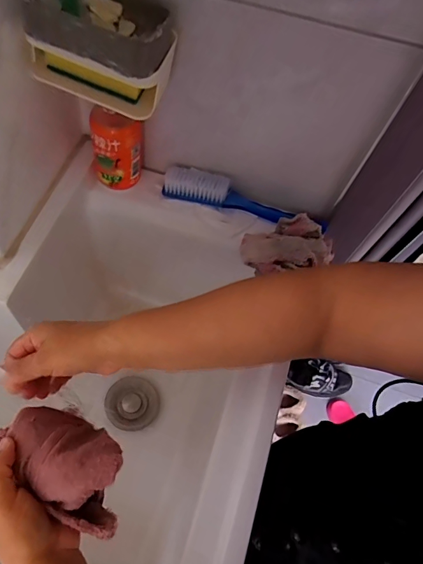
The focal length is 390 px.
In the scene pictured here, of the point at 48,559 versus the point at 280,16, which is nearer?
the point at 48,559

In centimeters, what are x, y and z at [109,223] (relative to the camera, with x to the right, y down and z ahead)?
(-15.7, -8.8, 59.0)

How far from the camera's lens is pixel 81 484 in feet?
0.982

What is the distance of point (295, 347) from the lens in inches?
13.63

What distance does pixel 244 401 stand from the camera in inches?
19.21

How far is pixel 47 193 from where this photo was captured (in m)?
0.534

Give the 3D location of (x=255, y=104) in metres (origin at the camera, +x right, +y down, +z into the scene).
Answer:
(0.048, -0.204, 0.480)

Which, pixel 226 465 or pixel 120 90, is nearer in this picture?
pixel 120 90

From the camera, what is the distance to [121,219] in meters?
0.578

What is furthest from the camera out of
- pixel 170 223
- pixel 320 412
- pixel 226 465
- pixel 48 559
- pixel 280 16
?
pixel 320 412

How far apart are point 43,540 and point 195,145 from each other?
1.575 ft

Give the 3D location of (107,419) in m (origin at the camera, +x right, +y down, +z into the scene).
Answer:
(-0.163, 0.217, 0.576)

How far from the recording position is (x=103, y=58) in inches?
13.93

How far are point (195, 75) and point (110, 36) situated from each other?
146 mm

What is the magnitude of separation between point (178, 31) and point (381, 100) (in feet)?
0.728

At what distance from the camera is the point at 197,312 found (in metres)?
0.352

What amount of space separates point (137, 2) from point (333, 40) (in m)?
0.190

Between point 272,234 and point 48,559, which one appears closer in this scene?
point 48,559

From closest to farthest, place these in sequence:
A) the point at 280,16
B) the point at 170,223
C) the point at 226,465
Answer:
the point at 280,16 < the point at 226,465 < the point at 170,223

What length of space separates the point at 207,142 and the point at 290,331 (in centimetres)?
30.6

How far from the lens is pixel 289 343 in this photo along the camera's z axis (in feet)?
1.131

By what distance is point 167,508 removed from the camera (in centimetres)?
50.4

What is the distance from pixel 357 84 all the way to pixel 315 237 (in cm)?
17.6
